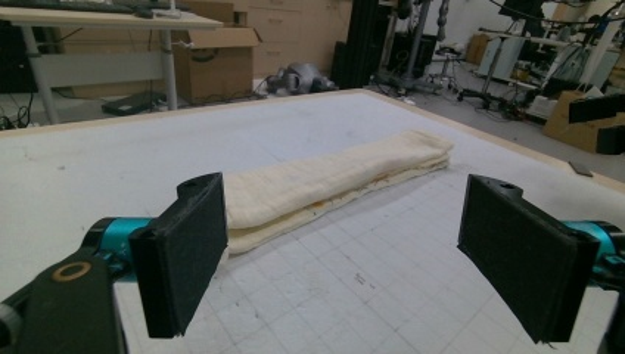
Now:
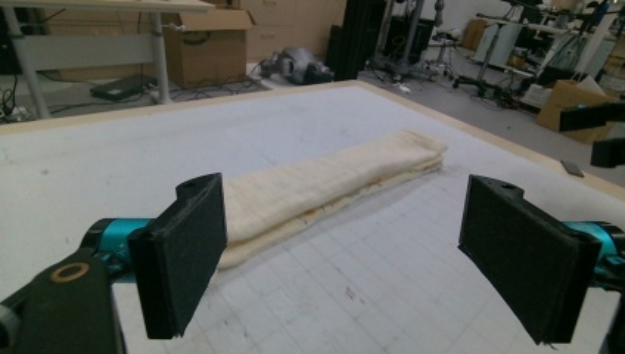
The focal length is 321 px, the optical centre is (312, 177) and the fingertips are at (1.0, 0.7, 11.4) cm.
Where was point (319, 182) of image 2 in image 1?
[327, 175]
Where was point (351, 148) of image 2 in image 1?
[358, 146]
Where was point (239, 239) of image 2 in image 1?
[250, 226]
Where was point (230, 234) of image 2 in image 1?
[242, 222]
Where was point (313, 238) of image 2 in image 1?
[322, 228]
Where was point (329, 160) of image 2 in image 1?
[337, 156]
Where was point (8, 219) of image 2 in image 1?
[27, 208]
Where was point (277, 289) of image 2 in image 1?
[288, 275]
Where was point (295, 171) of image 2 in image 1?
[303, 166]
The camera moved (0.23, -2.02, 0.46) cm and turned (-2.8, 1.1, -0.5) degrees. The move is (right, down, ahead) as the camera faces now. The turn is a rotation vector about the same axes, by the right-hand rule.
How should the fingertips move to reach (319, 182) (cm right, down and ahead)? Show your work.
Same point in image 1: (327, 175)
Lens distortion: small
Corrected for the turn = (327, 175) rotated by (2.8, -1.1, 0.5) degrees = (321, 159)
Disparity in y = 159 - 182 = -23 px
Pixels from centre = 159 - 177 = -18 px
Depth = (focal length × move down - pixels from centre × move ahead) / disparity = (321 × (-2.02) - (-18) × 0.46) / (-23) = (-648.42 - (-8.28)) / (-23) = -640.14 / (-23) = 27.8 cm
Right of the camera = (x - centre x) × depth / focal length = (319 - 312) × 27.8 / 321 = 0.6 cm
Down from the camera = (y - centre y) × depth / focal length = (182 - 177) × 27.8 / 321 = 0.4 cm
Offset = (right, down, depth) - fingertips = (0.6, 0.4, 27.8) - (1.0, 0.7, 11.4) = (-0.4, -0.3, 16.4) cm
Between the fingers? no
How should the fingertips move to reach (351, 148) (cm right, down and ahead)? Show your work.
Same point in image 1: (358, 146)
Lens distortion: small
Corrected for the turn = (358, 146) rotated by (2.8, -1.1, 0.5) degrees = (352, 131)
Disparity in y = 131 - 148 = -17 px
Pixels from centre = 131 - 177 = -46 px
Depth = (focal length × move down - pixels from centre × move ahead) / disparity = (321 × (-2.02) - (-46) × 0.46) / (-17) = (-648.42 - (-21.16)) / (-17) = -627.26 / (-17) = 36.9 cm
Right of the camera = (x - centre x) × depth / focal length = (351 - 312) × 36.9 / 321 = 4.5 cm
Down from the camera = (y - centre y) × depth / focal length = (148 - 177) × 36.9 / 321 = -3.3 cm
Offset = (right, down, depth) - fingertips = (4.5, -3.3, 36.9) - (1.0, 0.7, 11.4) = (3.5, -4.0, 25.5) cm
Between the fingers? no
